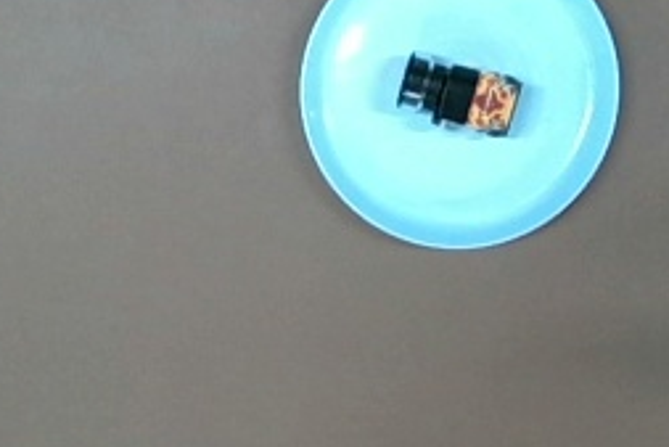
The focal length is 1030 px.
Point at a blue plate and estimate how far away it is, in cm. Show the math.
Pixel: (479, 1)
Edges: (318, 19), (602, 161)
Size in pixels = √((602 − 318)² + (161 − 19)²) = 318 px
True size ≈ 18.8 cm
Depth = focal length × true size ÷ size in pixels = 1030 × 18.8 ÷ 318 = 60.9 cm
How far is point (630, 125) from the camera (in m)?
0.613
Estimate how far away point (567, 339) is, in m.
0.633
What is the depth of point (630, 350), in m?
0.630
